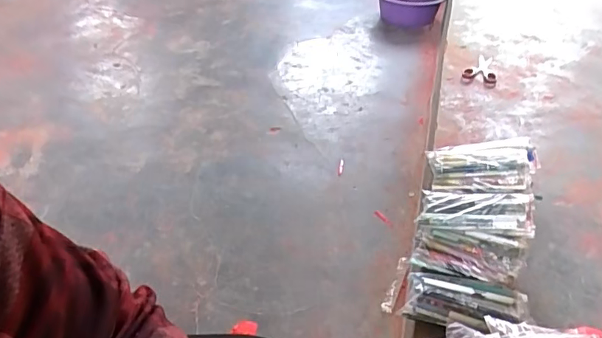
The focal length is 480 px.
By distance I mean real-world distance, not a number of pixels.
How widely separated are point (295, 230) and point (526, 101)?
0.616m

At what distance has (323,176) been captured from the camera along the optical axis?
122.6 cm

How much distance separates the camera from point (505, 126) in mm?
1061

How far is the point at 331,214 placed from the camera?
1.123 meters

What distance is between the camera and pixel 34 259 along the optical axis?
0.229m

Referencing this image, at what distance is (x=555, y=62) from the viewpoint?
128.3 cm

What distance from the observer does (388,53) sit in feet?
5.463

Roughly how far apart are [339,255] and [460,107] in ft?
1.450

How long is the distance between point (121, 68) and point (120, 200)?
0.784 metres

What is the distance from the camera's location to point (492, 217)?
27.73 inches

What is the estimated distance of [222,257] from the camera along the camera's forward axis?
100.6 cm

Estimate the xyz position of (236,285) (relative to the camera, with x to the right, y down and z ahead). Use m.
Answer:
(-0.128, 0.232, 0.961)

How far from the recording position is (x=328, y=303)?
3.025 ft

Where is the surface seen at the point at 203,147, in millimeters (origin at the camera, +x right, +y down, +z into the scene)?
(-265, -59, 1314)

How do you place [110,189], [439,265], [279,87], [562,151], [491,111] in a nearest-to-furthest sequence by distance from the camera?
[439,265] → [562,151] → [491,111] → [110,189] → [279,87]

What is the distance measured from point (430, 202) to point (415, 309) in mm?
169

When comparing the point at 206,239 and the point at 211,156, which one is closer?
the point at 206,239

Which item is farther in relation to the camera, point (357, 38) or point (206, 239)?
point (357, 38)

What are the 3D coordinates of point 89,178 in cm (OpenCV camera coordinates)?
(-57.4, 2.6, 130.8)

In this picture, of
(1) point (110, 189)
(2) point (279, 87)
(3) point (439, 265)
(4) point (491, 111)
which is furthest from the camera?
(2) point (279, 87)

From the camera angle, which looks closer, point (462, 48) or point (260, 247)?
point (260, 247)

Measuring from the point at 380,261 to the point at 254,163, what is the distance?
1.532 feet

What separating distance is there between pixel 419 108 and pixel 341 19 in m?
0.733
